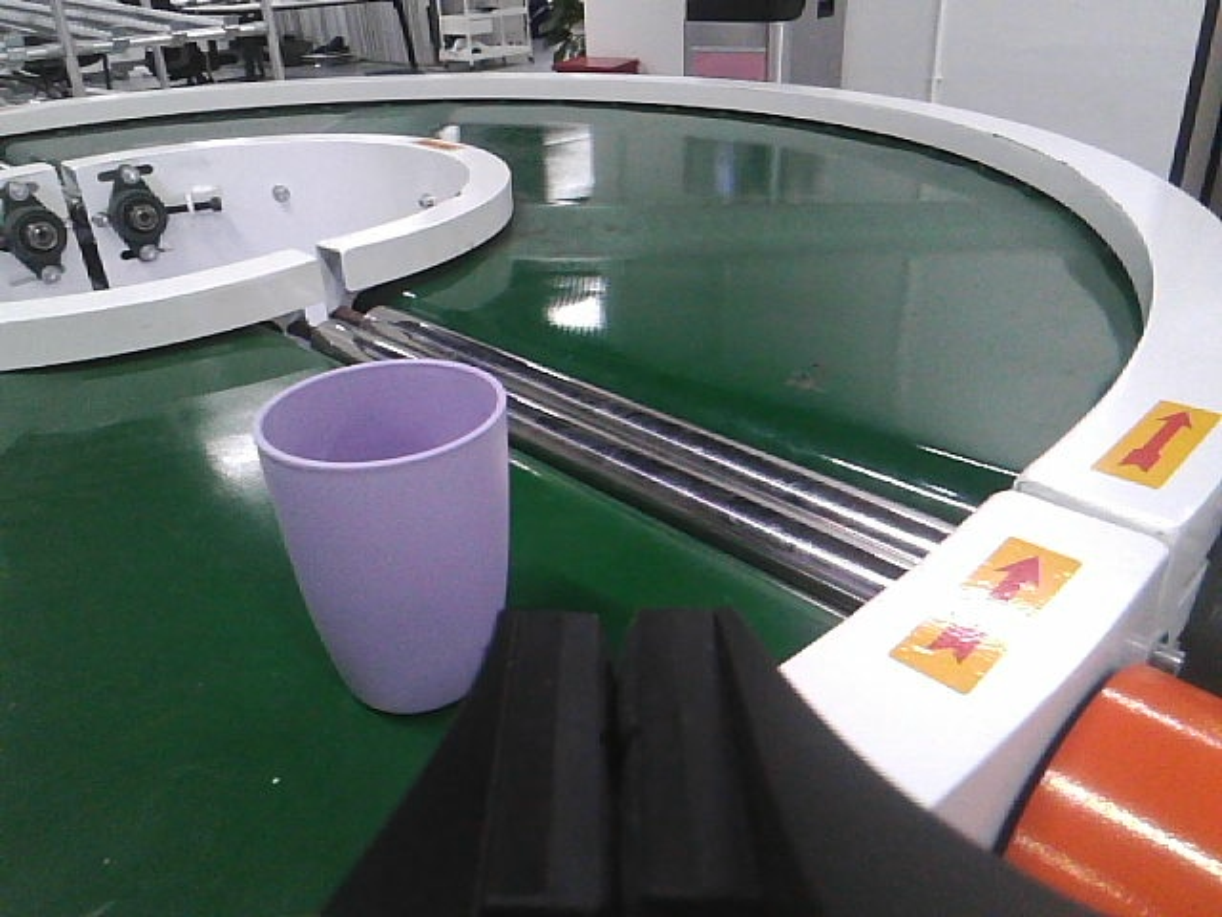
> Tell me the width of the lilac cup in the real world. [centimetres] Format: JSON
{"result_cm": 6.8}
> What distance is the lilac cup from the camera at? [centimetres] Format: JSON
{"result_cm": 27.1}
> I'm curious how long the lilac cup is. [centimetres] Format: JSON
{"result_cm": 11.8}
